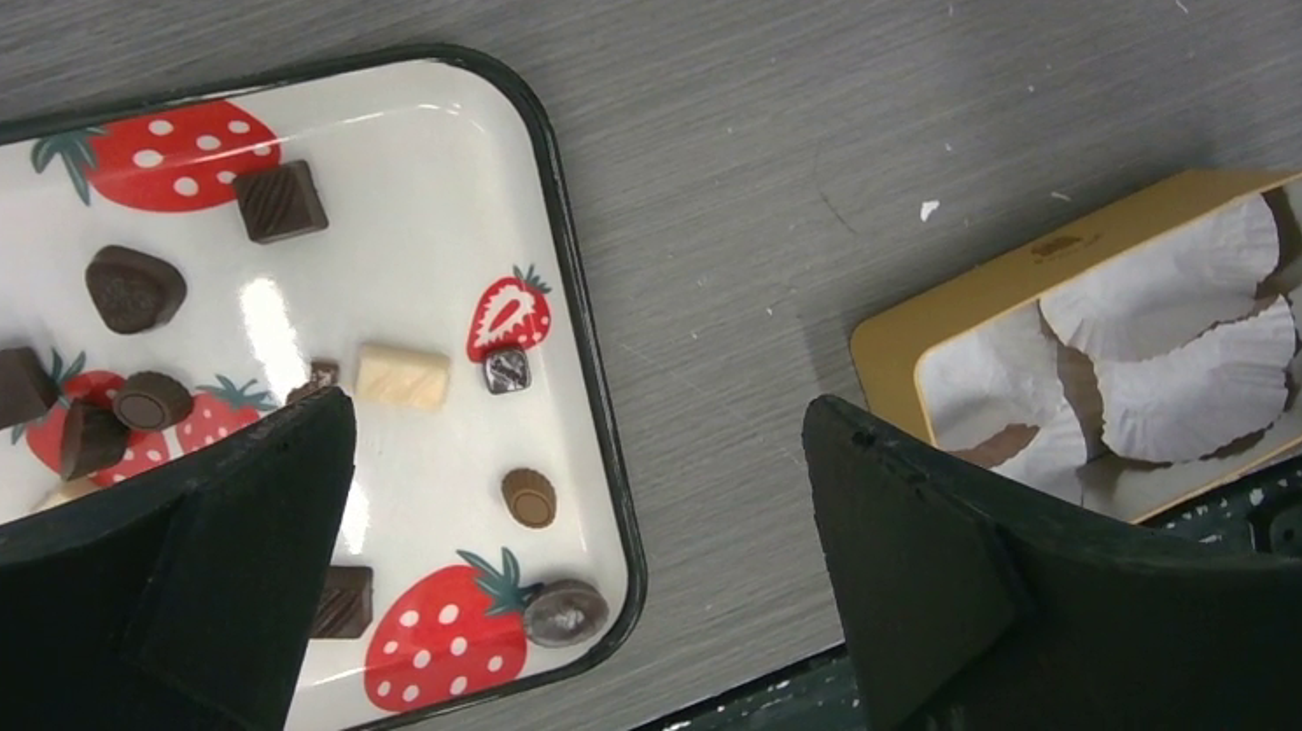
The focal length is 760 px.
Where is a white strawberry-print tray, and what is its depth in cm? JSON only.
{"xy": [438, 271], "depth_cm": 29.8}
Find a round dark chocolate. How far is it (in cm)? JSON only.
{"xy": [154, 399], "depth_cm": 27.6}
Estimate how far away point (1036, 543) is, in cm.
7.4
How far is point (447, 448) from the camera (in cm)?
31.3
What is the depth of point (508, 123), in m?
0.28
